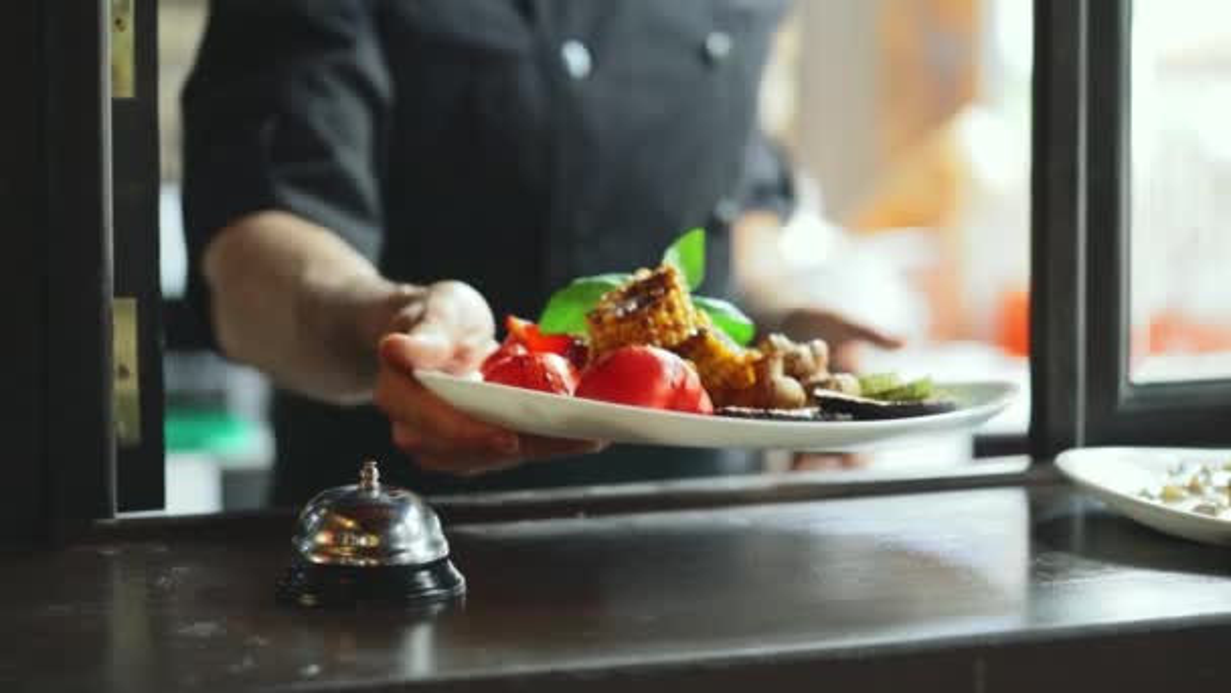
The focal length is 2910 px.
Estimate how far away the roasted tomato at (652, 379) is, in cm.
133.7
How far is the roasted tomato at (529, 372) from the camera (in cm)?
135.3
